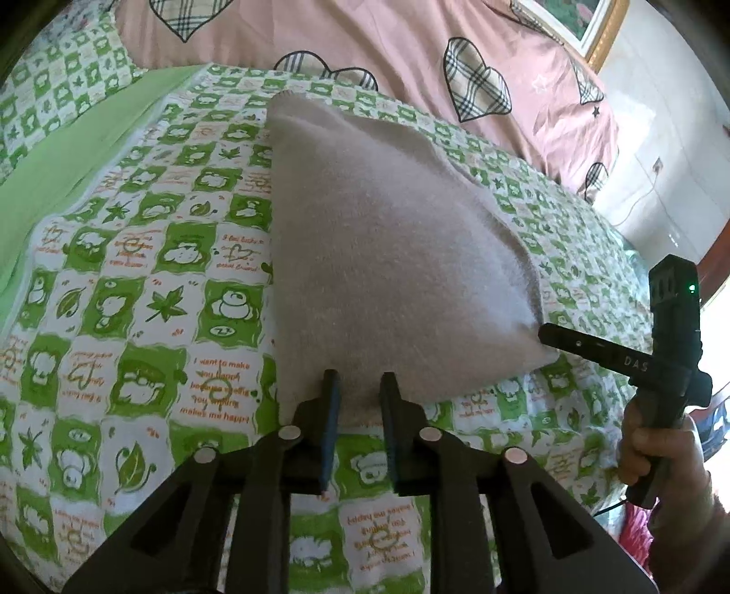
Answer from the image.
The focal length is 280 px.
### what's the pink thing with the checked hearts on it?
a piece of pink fabric

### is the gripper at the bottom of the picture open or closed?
it's open, with a gap between its two black jaws.

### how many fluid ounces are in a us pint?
there are 16 us fluid ounces in a us pint.

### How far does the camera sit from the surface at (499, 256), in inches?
Looks like 8.8 inches.

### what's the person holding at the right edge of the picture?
it's a black handheld device with a small green light and a bar marked "das".

